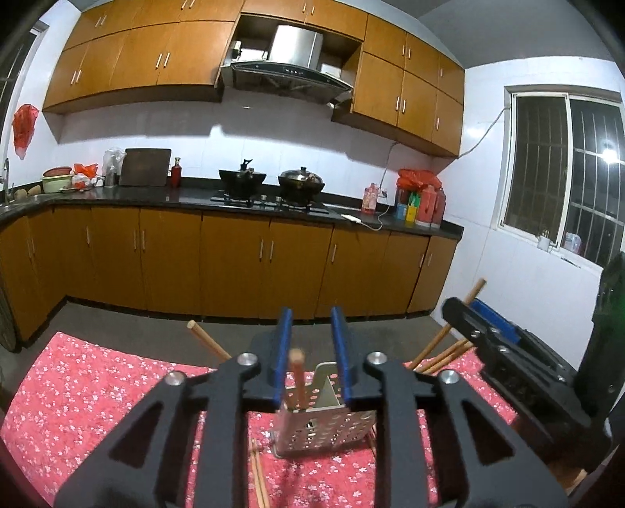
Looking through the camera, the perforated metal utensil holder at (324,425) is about 22 cm away.
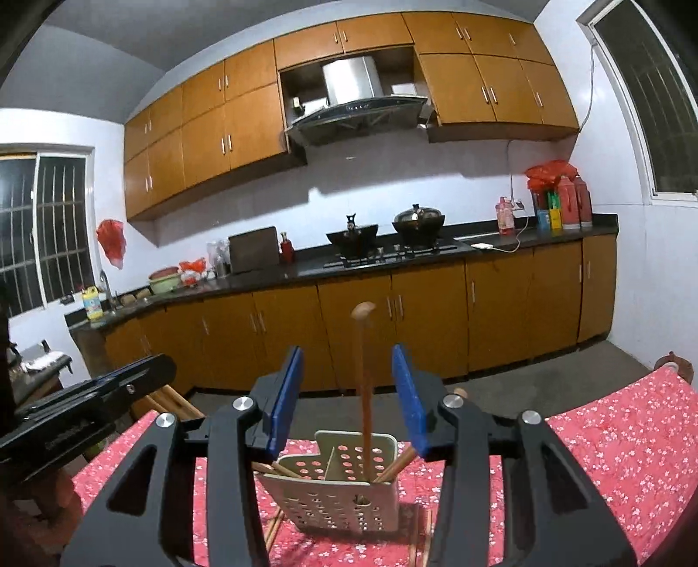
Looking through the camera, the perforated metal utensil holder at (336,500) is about 19 cm away.
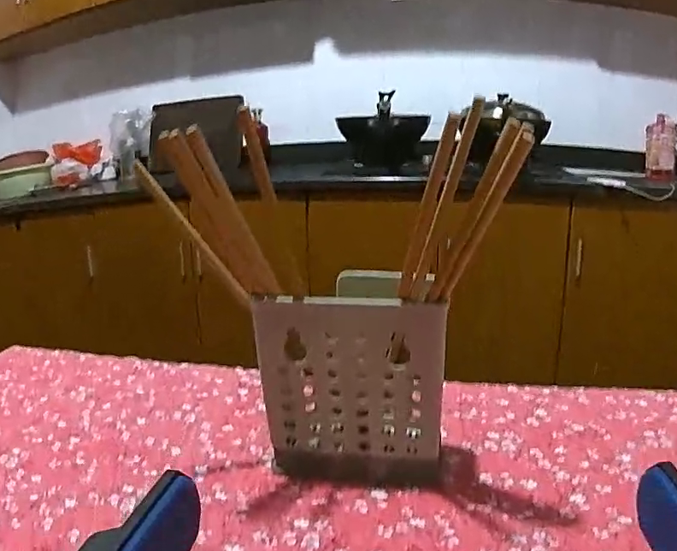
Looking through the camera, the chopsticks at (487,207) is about 29 cm away.
